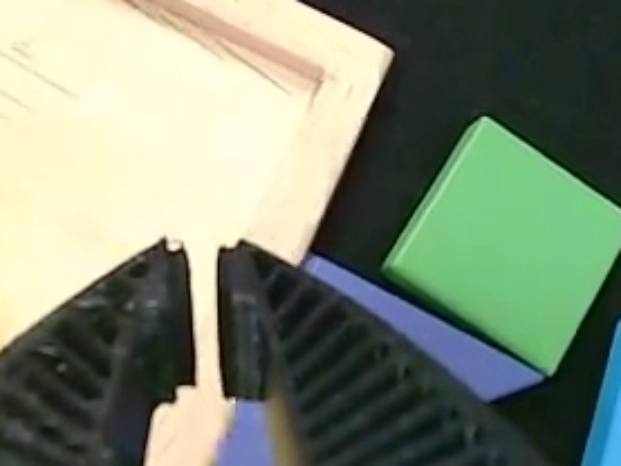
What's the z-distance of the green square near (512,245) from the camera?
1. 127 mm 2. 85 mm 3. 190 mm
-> 3.
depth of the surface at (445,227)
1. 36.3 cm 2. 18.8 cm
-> 2.
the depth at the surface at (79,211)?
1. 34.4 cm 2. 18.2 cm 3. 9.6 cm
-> 2.
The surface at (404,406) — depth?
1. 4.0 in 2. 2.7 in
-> 1.
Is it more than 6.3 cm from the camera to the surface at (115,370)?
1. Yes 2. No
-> 1.
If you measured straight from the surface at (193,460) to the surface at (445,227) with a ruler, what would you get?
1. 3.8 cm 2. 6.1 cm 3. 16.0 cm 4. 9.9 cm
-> 2.
